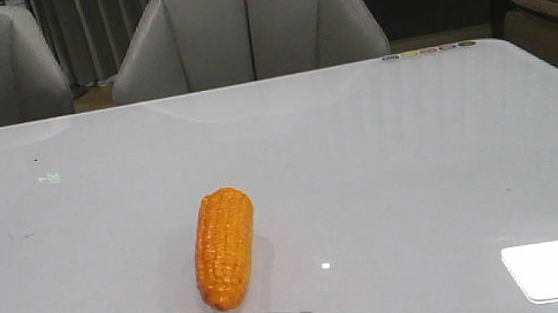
How wide should I open the fingers to get around the corn at pixel [227, 211]? Give it in centimeters.

4.0 centimetres

